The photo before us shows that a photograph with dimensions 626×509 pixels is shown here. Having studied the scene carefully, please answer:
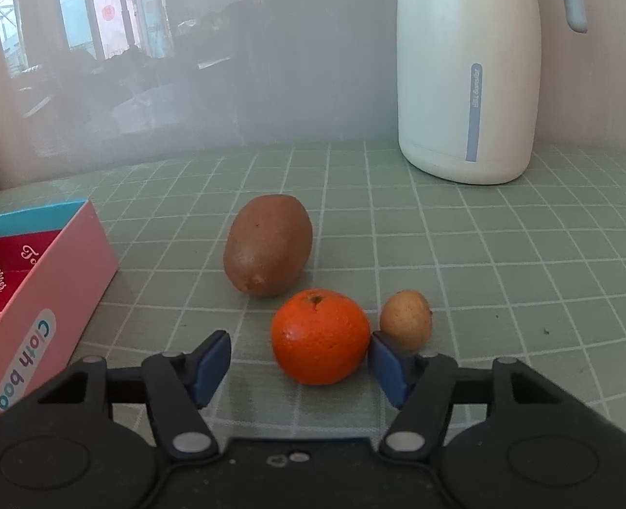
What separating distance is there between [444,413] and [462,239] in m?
0.173

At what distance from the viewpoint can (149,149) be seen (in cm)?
41.5

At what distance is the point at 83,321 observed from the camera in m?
0.183

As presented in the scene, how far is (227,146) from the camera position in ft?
1.333

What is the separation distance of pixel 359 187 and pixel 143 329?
0.191 m

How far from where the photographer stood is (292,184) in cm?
29.8

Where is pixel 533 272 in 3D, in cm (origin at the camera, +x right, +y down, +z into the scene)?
(13.2, 1.1, 18.7)

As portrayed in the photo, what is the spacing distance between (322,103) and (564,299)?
301mm

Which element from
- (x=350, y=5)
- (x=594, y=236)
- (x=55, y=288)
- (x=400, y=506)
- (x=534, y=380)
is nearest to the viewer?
(x=400, y=506)

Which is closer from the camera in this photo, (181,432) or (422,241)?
(181,432)

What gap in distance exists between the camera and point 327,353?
0.420 ft

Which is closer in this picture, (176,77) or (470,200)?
(470,200)

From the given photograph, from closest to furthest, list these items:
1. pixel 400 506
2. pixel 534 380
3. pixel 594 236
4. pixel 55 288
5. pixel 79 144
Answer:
pixel 400 506 < pixel 534 380 < pixel 55 288 < pixel 594 236 < pixel 79 144

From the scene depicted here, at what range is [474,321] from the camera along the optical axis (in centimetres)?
16.7

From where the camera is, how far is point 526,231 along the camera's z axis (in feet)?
0.714

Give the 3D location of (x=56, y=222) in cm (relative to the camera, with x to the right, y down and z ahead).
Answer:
(-17.9, -2.2, 20.6)

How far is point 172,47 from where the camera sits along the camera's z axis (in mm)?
335

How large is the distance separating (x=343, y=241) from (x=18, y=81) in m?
0.529

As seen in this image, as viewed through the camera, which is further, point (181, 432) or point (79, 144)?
point (79, 144)

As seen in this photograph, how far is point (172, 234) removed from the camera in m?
0.255

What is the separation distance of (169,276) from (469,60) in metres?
0.252

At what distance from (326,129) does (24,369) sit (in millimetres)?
355

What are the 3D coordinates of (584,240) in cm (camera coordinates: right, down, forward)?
(19.2, -1.0, 20.2)
